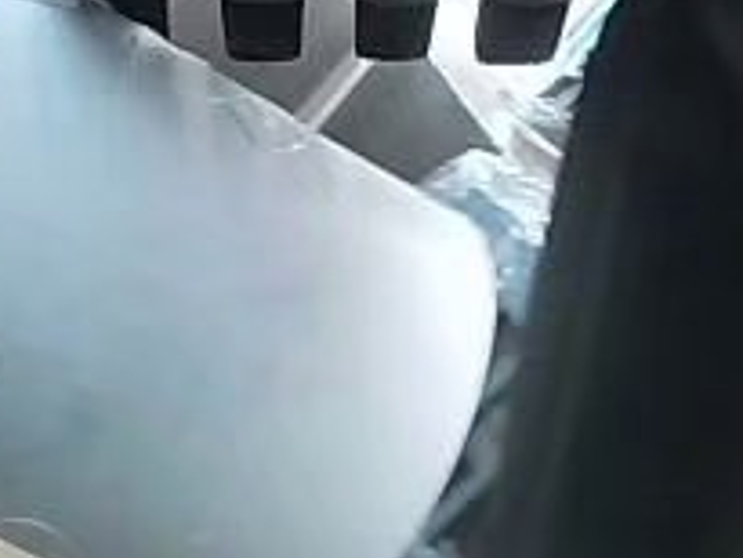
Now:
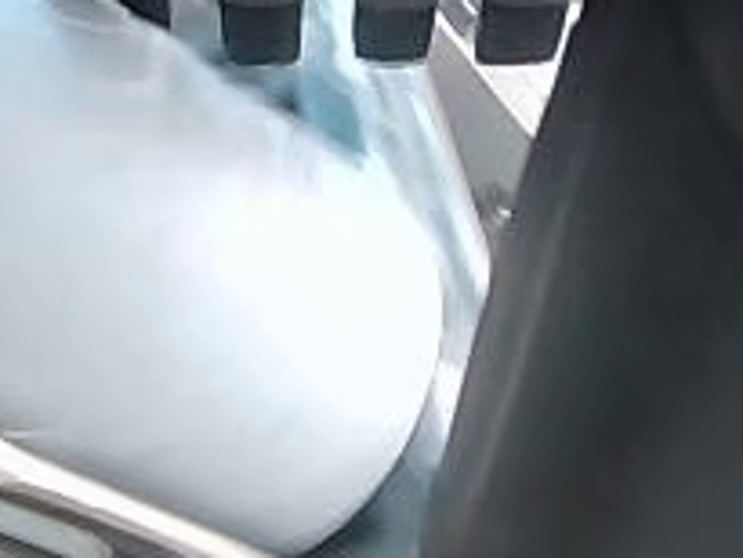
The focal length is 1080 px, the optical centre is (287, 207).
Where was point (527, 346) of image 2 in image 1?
on the gripper
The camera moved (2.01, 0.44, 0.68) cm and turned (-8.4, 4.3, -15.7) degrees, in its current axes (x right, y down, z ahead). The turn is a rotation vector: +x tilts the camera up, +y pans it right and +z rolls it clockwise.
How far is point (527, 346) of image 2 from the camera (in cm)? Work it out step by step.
Match in image 1: it moves with the camera, so can't triangulate
Depth by eye ≈ 6.2 cm
